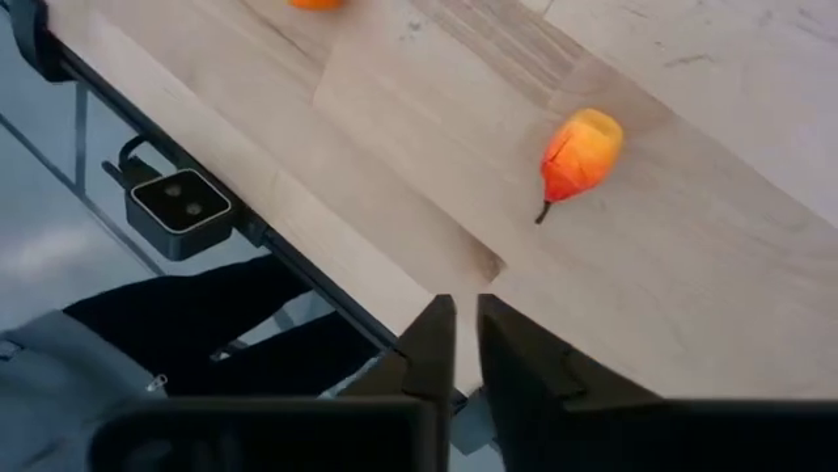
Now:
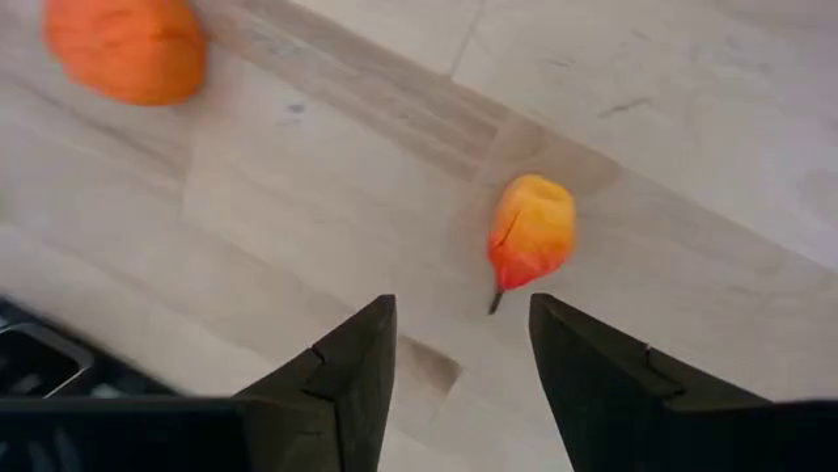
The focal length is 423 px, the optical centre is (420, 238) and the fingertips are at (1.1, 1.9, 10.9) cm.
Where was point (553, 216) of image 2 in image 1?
[599, 145]
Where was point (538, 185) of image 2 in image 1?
[594, 118]
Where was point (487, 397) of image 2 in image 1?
[524, 294]
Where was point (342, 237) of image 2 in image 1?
[430, 139]
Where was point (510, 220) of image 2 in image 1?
[561, 144]
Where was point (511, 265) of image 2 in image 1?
[557, 180]
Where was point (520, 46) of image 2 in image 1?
out of view
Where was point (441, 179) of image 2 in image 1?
[518, 102]
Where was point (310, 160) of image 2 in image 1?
[418, 71]
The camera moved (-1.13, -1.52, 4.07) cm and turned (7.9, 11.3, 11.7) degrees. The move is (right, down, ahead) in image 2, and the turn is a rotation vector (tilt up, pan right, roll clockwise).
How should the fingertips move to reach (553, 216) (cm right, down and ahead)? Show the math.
Same point in image 1: (599, 145)
Lens distortion: small
Without the rotation = (599, 145) rotated by (-7.9, -11.3, -11.7) degrees = (490, 185)
Parallax in x = 490 - 553 = -63 px
Pixels from centre = 490 - 420 = 70 px
Depth = (focal length * move right - pixels from centre * move ahead) / parallax = (423 * (-1.13) - 70 * 4.07) / (-63) = (-477.99 - 284.9) / (-63) = -762.89 / (-63) = 12.1 cm
Right of the camera = (x - centre x) * depth / focal length = (553 - 420) * 12.1 / 423 = 3.8 cm
Down from the camera = (y - centre y) * depth / focal length = (216 - 238) * 12.1 / 423 = -0.6 cm
Offset = (right, down, depth) - fingertips = (3.8, -0.6, 12.1) - (1.1, 1.9, 10.9) = (2.7, -2.5, 1.2) cm
Is that point where the fingertips would close? no
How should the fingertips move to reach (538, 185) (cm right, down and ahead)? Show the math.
Same point in image 1: (594, 118)
Lens distortion: small
Without the rotation = (594, 118) rotated by (-7.9, -11.3, -11.7) degrees = (480, 162)
Parallax in x = 480 - 538 = -58 px
Pixels from centre = 480 - 420 = 60 px
Depth = (focal length * move right - pixels from centre * move ahead) / parallax = (423 * (-1.13) - 60 * 4.07) / (-58) = (-477.99 - 244.2) / (-58) = -722.19 / (-58) = 12.5 cm
Right of the camera = (x - centre x) * depth / focal length = (538 - 420) * 12.5 / 423 = 3.5 cm
Down from the camera = (y - centre y) * depth / focal length = (185 - 238) * 12.5 / 423 = -1.6 cm
Offset = (right, down, depth) - fingertips = (3.5, -1.6, 12.5) - (1.1, 1.9, 10.9) = (2.4, -3.5, 1.6) cm
Is that point where the fingertips would close? no
